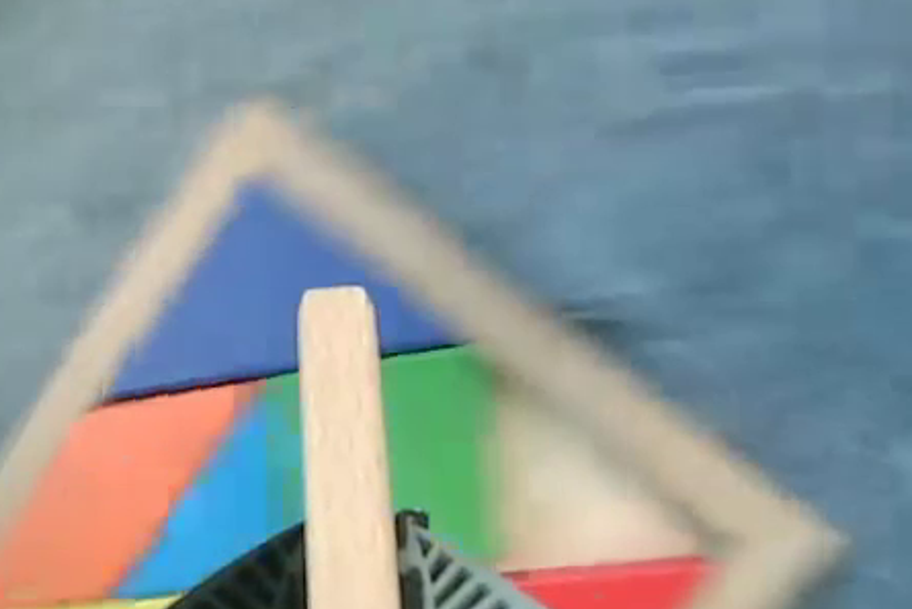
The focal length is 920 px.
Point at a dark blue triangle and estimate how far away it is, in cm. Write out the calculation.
Location: (230, 320)
Opposite edges: (251, 184), (283, 372)
Size in pixels = √((283 - 251)² + (372 - 184)²) = 191 px
Actual size ≈ 3.3 cm
Distance from the camera = focal length · actual size / size in pixels = 920 · 3.3 / 191 = 15.9 cm
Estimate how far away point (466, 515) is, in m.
0.149
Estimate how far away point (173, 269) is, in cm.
16.5
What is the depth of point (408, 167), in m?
0.160
